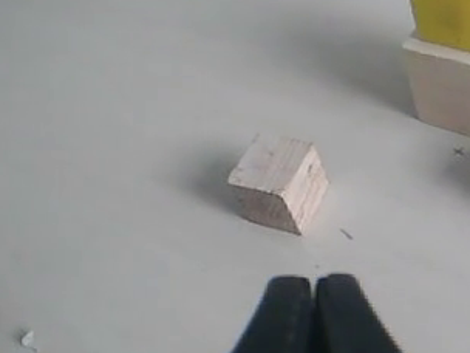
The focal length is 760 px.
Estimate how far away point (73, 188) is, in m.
0.671
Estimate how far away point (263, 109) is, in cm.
66.8
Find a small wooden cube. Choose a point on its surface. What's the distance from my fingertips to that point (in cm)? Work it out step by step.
Where the fingertips would meet: at (313, 334), depth ≈ 12.0 cm
Small wooden cube: at (280, 181), depth ≈ 53.6 cm
Forward = object depth − fingertip depth = 53.6 − 12.0 = 41.6 cm
Right of the fingertips ≈ -1.8 cm
Down from the fingertips ≈ 0.9 cm
Total distance = √(forward² + right² + down²) = √(41.6² + (-1.8)² + 0.9²) = 41.6 cm
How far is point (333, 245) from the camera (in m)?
0.547
